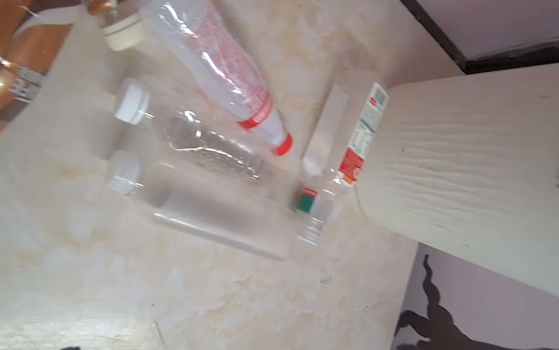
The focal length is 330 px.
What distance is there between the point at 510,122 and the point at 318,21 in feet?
0.758

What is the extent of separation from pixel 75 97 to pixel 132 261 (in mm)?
149

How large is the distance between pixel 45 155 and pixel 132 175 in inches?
2.83

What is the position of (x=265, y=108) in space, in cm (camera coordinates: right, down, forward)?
(-1.6, -6.1, 32.4)

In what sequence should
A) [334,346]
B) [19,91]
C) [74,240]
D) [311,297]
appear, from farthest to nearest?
[334,346], [311,297], [74,240], [19,91]

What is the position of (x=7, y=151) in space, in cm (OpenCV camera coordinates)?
(-20.6, -1.7, 22.0)

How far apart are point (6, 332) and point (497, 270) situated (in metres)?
0.512

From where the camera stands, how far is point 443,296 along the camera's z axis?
27.93 inches

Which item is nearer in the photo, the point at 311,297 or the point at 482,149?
the point at 482,149

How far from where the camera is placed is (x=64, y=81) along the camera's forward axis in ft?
0.785

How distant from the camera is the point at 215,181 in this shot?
34.9 cm

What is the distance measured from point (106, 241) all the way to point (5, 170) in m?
0.097

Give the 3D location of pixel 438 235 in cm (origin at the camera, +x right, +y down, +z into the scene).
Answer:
(19.7, 7.2, 44.5)

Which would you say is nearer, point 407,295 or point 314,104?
point 314,104

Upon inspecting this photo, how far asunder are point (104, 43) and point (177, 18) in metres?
0.072

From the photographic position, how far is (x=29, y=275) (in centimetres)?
24.0

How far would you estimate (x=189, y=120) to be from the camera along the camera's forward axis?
0.318 m

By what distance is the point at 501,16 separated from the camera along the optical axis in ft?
2.011

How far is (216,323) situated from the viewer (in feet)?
1.239

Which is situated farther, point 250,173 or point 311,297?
point 311,297

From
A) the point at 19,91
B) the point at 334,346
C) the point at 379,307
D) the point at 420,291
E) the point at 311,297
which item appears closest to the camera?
the point at 19,91

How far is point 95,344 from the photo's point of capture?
0.931 ft

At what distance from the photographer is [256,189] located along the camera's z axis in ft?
1.277
